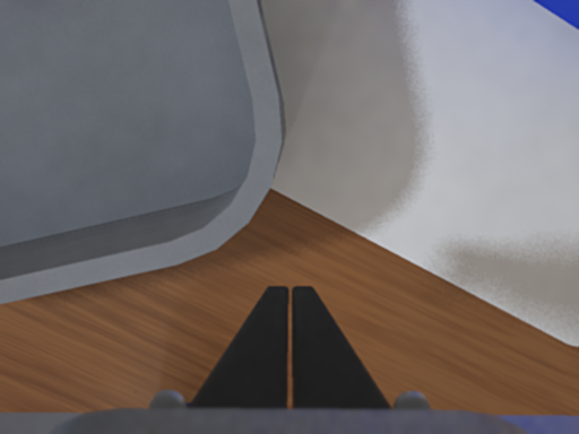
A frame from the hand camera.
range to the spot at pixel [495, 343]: 244 millimeters
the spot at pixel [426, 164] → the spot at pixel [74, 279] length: 159 millimeters
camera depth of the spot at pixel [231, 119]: 219 millimeters
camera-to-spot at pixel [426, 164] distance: 225 millimeters
